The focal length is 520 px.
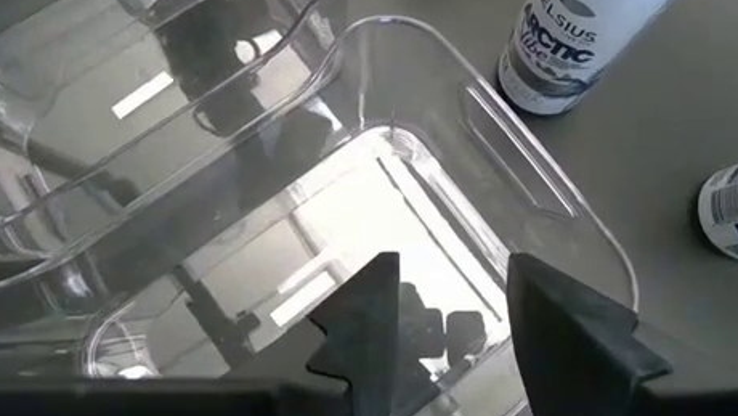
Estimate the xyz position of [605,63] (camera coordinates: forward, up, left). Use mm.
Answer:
(240, 72, -118)

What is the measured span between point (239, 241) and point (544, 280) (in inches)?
9.44

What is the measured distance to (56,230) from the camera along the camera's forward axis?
0.998ft

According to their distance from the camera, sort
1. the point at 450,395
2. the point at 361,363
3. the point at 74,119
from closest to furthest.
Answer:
the point at 361,363 < the point at 450,395 < the point at 74,119

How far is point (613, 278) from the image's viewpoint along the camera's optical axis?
0.659 ft

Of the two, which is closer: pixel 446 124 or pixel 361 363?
pixel 361 363

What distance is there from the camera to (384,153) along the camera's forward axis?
0.308 metres

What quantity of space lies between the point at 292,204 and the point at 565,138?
17.3 cm

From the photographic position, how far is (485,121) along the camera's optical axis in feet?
0.744

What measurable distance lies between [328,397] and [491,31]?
318mm

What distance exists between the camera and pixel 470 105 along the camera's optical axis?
0.756ft

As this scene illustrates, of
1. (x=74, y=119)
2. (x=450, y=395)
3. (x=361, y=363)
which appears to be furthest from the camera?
(x=74, y=119)

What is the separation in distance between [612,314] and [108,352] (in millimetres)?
290

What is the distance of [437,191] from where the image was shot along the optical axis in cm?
30.2

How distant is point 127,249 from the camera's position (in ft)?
0.994

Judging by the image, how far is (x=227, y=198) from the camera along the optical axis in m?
0.306

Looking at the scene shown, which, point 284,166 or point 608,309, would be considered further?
point 284,166

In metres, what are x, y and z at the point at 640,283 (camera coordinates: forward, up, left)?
(0.289, -0.045, -0.161)

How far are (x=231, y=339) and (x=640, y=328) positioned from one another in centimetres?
25.7

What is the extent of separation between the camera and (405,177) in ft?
0.999

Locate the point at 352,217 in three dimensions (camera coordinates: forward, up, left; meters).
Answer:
(0.302, -0.005, 0.009)

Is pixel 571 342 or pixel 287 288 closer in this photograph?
pixel 571 342

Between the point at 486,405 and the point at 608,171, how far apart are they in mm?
157
